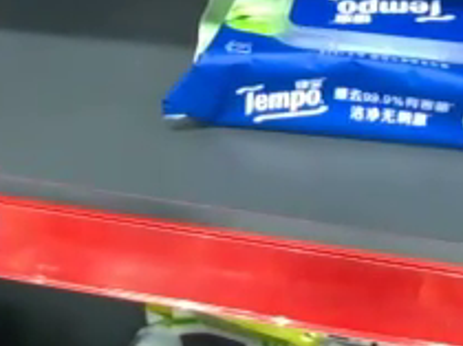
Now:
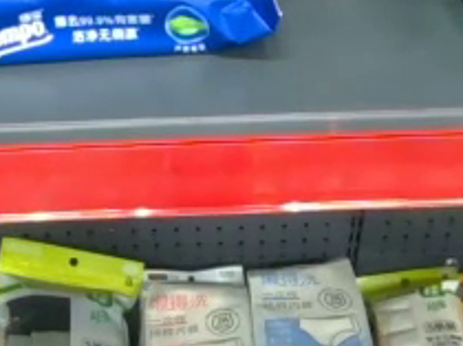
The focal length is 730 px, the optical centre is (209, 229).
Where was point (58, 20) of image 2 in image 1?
[338, 92]
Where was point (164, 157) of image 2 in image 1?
[449, 288]
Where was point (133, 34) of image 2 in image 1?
[422, 120]
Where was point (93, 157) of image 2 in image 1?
[363, 271]
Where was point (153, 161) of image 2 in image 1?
[434, 290]
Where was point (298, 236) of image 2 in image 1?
out of view
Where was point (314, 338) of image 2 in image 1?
out of view
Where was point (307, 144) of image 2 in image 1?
out of view
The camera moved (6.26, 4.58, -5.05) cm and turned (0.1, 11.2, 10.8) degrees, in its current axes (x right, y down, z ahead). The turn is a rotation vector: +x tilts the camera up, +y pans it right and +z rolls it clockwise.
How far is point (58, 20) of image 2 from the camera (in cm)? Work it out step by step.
Match in image 1: (338, 92)
Lens distortion: small
Corrected for the turn = (338, 92) rotated by (-0.1, -11.2, -10.8) degrees = (167, 87)
Disparity in x = 167 − 58 = 109 px
Pixels from centre = 167 − 209 = -42 px
Depth = (focal length × move right − pixels from centre × move ahead) ÷ disparity = (730 × 6.26 − (-42) × (-5.05)) ÷ 109 = (4569.8 − 212.1) ÷ 109 = 4357.7 ÷ 109 = 40.0 cm
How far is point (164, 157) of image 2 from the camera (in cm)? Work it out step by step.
Match in image 1: (449, 288)
Lens distortion: small
Corrected for the turn = (449, 288) rotated by (-0.1, -11.2, -10.8) degrees = (306, 256)
Disparity in x = 306 − 164 = 142 px
Pixels from centre = 306 − 209 = 97 px
Depth = (focal length × move right − pixels from centre × move ahead) ÷ disparity = (730 × 6.26 − 97 × (-5.05)) ÷ 142 = (4569.8 − (-489.85)) ÷ 142 = 5059.65 ÷ 142 = 35.6 cm
